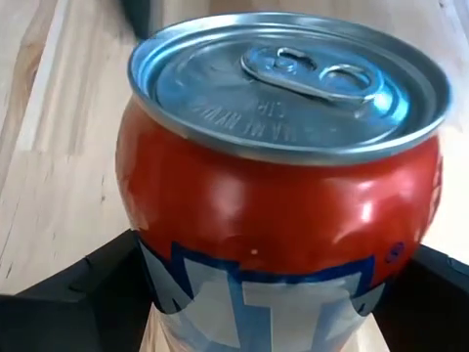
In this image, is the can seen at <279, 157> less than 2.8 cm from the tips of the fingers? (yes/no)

No.

